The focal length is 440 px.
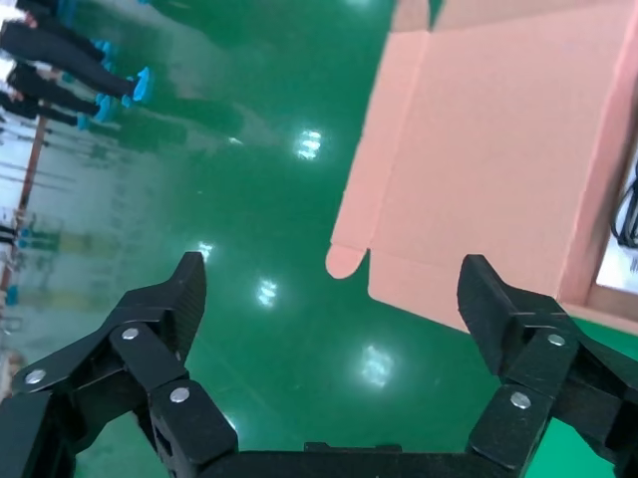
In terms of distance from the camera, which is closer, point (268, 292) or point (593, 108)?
point (593, 108)

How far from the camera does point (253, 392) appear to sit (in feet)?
1.959

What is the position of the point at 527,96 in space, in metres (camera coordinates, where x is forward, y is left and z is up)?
(0.350, -0.166, 0.114)

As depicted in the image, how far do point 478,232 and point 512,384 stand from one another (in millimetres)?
288

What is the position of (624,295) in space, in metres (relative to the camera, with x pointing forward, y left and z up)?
(0.309, -0.216, -0.040)

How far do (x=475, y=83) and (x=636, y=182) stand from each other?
0.496 feet

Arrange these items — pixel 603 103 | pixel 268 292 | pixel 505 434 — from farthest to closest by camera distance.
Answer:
pixel 268 292
pixel 603 103
pixel 505 434

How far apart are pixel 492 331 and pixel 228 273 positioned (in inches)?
23.09

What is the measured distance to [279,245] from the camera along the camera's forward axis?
602 mm

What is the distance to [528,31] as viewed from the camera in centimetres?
35.9

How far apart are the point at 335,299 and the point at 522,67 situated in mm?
299

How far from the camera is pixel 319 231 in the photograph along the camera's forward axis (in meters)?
0.547

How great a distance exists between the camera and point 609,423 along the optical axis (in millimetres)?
102

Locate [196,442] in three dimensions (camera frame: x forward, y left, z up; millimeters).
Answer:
(75, 22, -36)

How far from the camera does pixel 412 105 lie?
0.432 metres

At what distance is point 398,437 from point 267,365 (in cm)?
21.9

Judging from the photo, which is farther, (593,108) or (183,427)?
(593,108)

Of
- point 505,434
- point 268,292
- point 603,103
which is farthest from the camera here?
point 268,292

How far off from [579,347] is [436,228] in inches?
11.26

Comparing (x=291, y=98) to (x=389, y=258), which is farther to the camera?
(x=291, y=98)

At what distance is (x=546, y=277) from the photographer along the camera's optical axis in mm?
318

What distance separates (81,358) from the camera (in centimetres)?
10.0

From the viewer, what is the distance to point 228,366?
653mm
